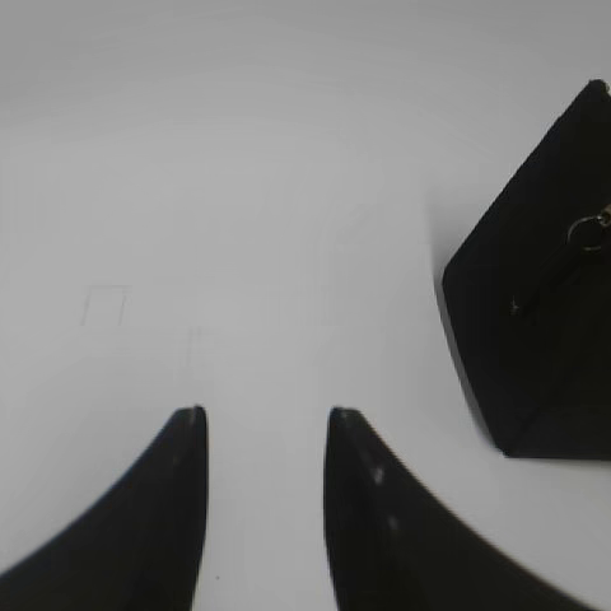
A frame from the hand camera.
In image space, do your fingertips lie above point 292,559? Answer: Yes.
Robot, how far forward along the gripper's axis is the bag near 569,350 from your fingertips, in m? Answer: 0.177 m.
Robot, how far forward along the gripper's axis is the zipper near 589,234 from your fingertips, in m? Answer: 0.184 m.
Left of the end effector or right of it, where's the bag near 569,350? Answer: Right!
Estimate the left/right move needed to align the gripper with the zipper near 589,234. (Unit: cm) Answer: My estimate is 15.1 cm right.
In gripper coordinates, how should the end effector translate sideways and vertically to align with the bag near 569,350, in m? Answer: You'd move 0.149 m right and 0.064 m down.
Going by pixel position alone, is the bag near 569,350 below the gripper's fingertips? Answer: No.
